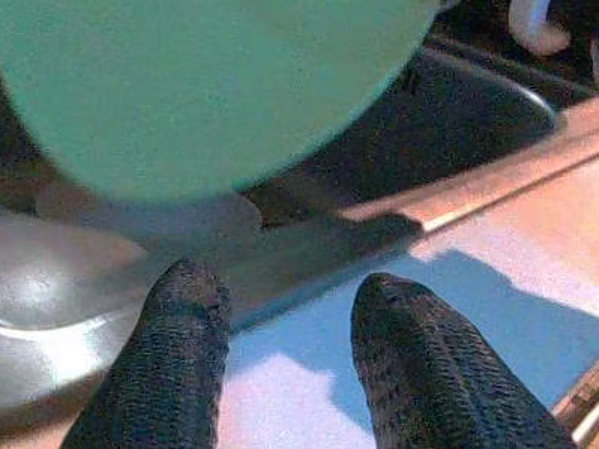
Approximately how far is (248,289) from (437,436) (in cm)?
11.3

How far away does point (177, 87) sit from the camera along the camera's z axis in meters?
0.22

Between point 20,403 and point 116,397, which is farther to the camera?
point 20,403

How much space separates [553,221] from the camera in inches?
11.44

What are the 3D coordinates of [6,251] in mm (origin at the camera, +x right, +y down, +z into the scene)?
(-83, 8, 165)

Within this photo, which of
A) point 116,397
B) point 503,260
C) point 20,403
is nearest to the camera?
point 116,397

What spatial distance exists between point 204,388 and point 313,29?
17.4 cm

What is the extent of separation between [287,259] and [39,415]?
0.09 meters

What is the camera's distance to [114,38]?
0.23 meters

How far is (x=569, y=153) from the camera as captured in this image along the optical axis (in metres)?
0.38

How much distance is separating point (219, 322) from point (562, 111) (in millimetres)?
463

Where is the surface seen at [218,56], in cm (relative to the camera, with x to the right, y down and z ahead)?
(-2.9, -5.9, 21.7)

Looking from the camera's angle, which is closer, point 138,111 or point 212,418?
point 212,418

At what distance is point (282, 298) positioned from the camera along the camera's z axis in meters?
0.18

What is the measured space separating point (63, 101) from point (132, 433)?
19.6 cm

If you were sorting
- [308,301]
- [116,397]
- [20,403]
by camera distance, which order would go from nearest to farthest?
[116,397]
[20,403]
[308,301]

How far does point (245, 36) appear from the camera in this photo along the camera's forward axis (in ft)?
0.71

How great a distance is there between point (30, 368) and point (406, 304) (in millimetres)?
89

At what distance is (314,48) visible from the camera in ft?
0.72

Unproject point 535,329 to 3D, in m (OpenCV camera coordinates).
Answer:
(0.080, 0.036, 0.216)

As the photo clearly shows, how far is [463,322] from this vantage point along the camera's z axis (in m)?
0.08

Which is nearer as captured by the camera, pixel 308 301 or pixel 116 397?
pixel 116 397

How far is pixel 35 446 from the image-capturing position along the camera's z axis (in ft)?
0.40
